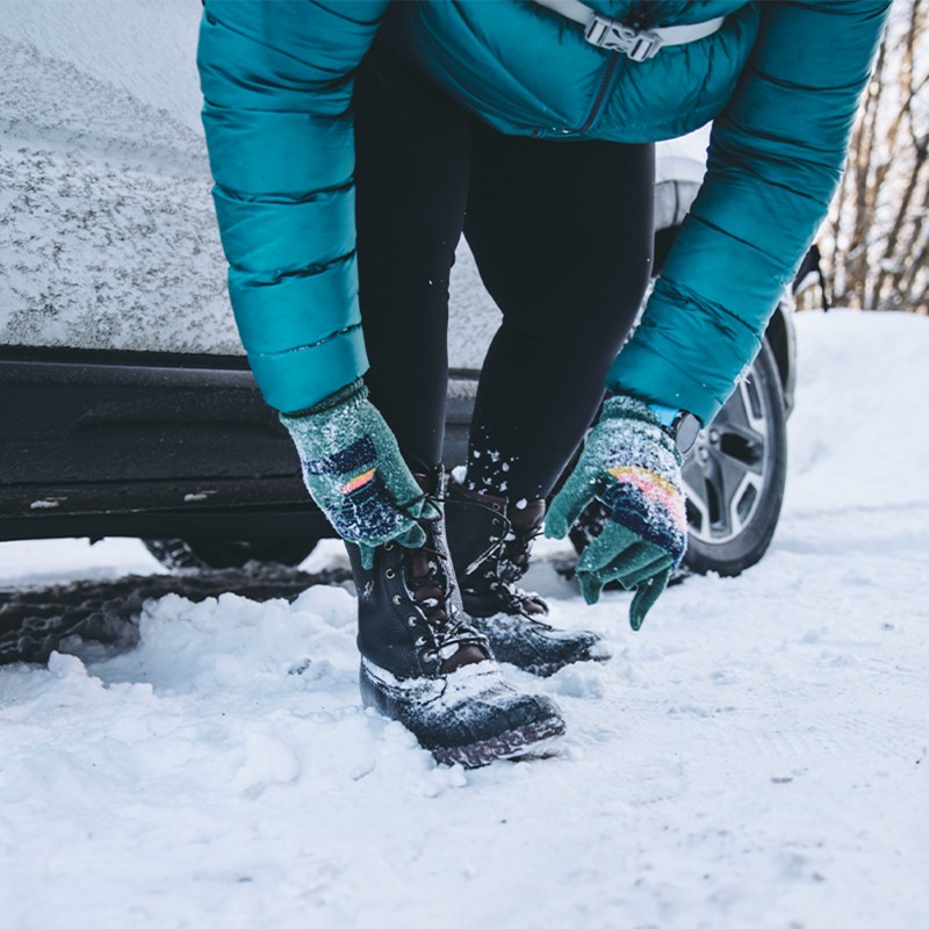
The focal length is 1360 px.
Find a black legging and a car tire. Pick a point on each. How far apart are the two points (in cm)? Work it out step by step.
Black legging: pixel (520, 256), depth ≈ 155.7 cm
Car tire: pixel (728, 479), depth ≈ 241.3 cm
Difference in the image plane ≈ 48.5 cm
Depth difference = 241.3 - 155.7 = 85.6 cm
Distance = √(difference in the image plane² + depth difference²) = √(48.5² + 85.6²) = 98.4 cm
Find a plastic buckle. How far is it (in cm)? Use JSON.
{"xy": [621, 38], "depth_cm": 124.0}
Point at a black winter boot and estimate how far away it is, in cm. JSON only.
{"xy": [439, 660], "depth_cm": 139.0}
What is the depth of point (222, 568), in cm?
269.4
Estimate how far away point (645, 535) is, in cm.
131.2
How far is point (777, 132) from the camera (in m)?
1.356
